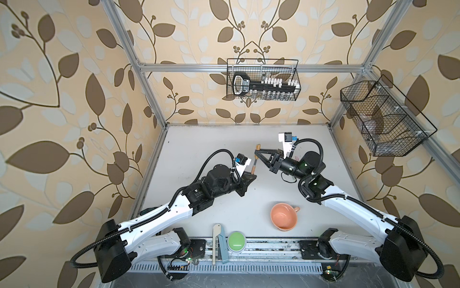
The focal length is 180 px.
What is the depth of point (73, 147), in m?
0.60
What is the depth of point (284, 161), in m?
0.62
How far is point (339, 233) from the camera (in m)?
0.64
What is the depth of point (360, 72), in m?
0.93
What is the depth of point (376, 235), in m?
0.45
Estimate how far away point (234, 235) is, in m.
0.78
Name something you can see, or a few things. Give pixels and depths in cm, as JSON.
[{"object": "beige blue flat tool", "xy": [218, 232], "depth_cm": 76.5}, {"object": "black white remote tool", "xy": [242, 85], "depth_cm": 85.3}, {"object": "green round button", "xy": [237, 241], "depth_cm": 75.0}, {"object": "peach ceramic mug", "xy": [284, 216], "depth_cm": 83.3}]
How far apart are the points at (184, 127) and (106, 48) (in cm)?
58.5
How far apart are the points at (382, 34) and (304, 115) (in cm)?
53.3
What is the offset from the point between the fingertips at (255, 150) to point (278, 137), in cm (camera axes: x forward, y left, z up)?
-4.8, -7.5, 4.6
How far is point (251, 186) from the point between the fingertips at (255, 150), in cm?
14.5
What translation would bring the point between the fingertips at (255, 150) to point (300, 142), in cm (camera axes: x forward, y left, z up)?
-7.0, -14.5, 3.0
